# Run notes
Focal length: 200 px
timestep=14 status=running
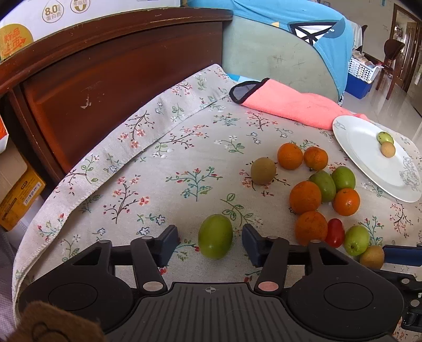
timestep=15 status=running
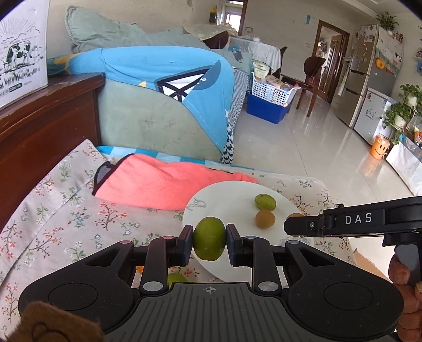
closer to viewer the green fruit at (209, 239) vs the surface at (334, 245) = the green fruit at (209, 239)
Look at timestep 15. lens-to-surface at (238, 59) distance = 62.1 inches
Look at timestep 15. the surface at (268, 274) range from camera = 2.6 inches
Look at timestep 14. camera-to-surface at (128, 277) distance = 5.5 inches
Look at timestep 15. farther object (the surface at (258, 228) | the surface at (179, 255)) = the surface at (258, 228)
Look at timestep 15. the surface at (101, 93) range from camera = 15.2 inches
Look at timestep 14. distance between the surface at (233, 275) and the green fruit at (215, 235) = 1.5 inches
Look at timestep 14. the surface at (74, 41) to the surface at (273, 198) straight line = 10.4 inches
